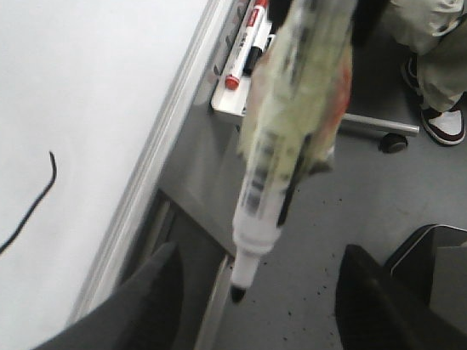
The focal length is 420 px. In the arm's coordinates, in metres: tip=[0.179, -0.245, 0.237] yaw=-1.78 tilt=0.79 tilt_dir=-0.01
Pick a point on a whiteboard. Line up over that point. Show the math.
Whiteboard: pixel (88, 42)
Going straight down, the gripper lands at: (262, 276)
Gap right in the image ≈ -0.119 m
Gap up in the image ≈ 0.145 m
Image right, in the arm's axes = (cos(yaw), sin(yaw)) = (cos(-1.78), sin(-1.78)) = (-0.208, -0.978)
Image up, in the arm's axes = (-sin(yaw), cos(yaw)) = (0.978, -0.208)
Move = gap right * image right + gap up * image up = -0.119 * (-0.208, -0.978) + 0.145 * (0.978, -0.208) = (0.167, 0.086) m
New position = tip + move = (0.179, -0.245) + (0.167, 0.086) = (0.346, -0.159) m
Distance to move = sqrt(0.167^2 + 0.086^2) = 0.188 m
Lined up before the move (within 0.02 m)? 0.188 >= 0.02, so no
